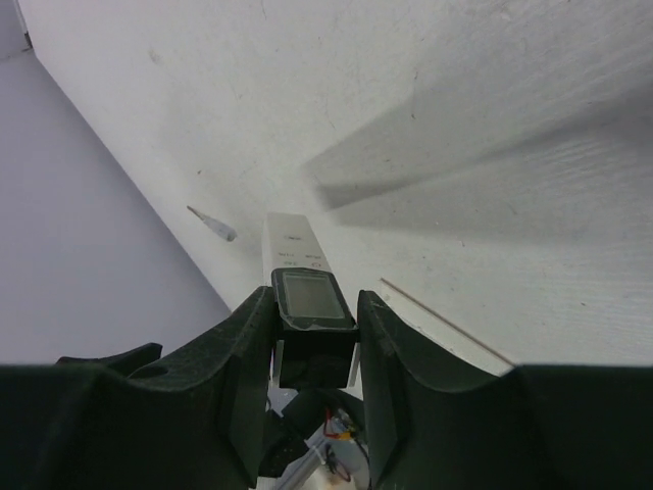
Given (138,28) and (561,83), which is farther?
(138,28)

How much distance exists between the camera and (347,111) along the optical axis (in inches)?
8.19

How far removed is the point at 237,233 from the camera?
0.477m

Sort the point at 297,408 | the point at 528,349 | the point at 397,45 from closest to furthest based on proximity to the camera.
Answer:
the point at 397,45, the point at 528,349, the point at 297,408

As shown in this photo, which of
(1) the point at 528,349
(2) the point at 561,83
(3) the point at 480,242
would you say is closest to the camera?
(2) the point at 561,83

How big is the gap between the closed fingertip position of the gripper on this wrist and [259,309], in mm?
38

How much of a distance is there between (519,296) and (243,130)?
22.3 cm

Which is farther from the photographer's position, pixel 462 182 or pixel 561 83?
pixel 462 182

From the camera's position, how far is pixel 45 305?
29.32 inches

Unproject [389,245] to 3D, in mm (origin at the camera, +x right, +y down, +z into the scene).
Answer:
(41, 1, 255)

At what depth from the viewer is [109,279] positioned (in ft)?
2.622

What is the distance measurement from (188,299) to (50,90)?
49.0 centimetres

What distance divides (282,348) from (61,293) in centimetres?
80.0

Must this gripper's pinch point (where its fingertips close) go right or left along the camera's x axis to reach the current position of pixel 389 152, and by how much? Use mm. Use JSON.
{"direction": "right", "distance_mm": 36}

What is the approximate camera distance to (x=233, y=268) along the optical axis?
0.594m

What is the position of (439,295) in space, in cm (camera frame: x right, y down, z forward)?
(7.1, 3.2, 24.7)

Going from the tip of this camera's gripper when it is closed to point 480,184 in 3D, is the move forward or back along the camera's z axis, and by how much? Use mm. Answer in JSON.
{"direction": "forward", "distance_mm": 24}

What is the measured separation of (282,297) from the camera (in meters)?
0.146

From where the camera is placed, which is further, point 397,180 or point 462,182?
point 397,180

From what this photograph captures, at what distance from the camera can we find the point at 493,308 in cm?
21.8

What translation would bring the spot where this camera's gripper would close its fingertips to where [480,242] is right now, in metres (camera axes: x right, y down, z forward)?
(0.078, -0.019, 0.045)

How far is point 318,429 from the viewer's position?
0.686m

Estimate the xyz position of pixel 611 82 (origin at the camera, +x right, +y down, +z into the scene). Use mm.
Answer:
(84, -47, 116)

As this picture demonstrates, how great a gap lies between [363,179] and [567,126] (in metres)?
0.115

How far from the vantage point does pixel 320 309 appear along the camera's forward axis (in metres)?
0.141

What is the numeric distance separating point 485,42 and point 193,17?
0.205 m

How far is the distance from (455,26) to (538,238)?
0.298 ft
